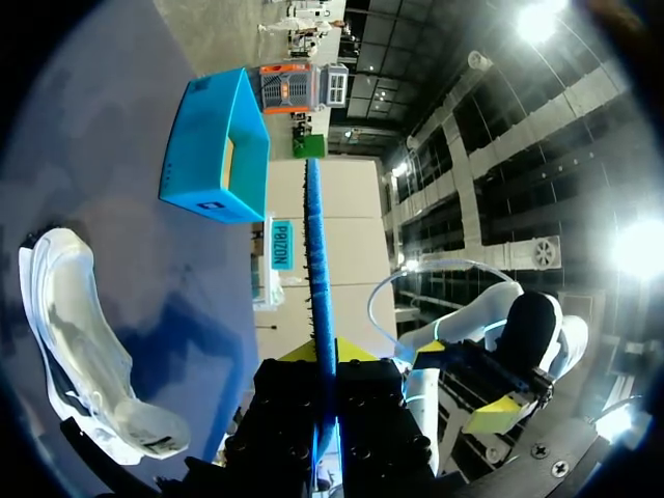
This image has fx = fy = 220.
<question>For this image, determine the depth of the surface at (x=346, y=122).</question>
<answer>The surface at (x=346, y=122) is at a depth of 7017 mm.</answer>
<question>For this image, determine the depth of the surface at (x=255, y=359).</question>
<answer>The surface at (x=255, y=359) is at a depth of 915 mm.</answer>
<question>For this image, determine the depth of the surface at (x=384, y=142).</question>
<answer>The surface at (x=384, y=142) is at a depth of 7510 mm.</answer>
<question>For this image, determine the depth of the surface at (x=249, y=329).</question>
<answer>The surface at (x=249, y=329) is at a depth of 883 mm.</answer>
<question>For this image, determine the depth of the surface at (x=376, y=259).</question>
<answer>The surface at (x=376, y=259) is at a depth of 2418 mm.</answer>
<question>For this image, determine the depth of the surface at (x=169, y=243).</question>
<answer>The surface at (x=169, y=243) is at a depth of 355 mm.</answer>
